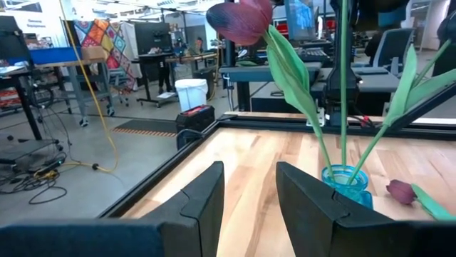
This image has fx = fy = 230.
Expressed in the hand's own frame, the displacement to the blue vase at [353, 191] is 11.4 centimeters to the right, 8.1 centimeters down and 10.0 centimeters forward.
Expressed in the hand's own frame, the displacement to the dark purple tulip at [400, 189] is 27.1 centimeters to the right, 16.6 centimeters down and 22.8 centimeters forward.
